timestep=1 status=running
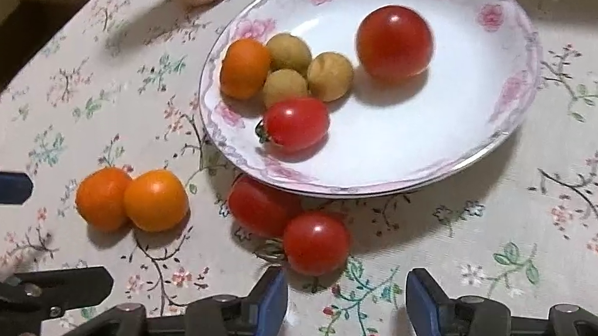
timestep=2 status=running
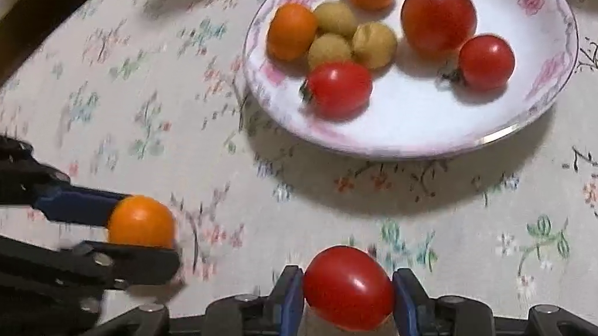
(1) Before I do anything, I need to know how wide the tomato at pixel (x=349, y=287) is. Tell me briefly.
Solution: Close to 30 millimeters.
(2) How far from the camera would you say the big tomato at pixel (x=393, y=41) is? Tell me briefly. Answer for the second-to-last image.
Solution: It's about 211 millimeters away.
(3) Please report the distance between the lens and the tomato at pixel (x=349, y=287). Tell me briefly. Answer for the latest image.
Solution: Its depth is about 131 millimeters.
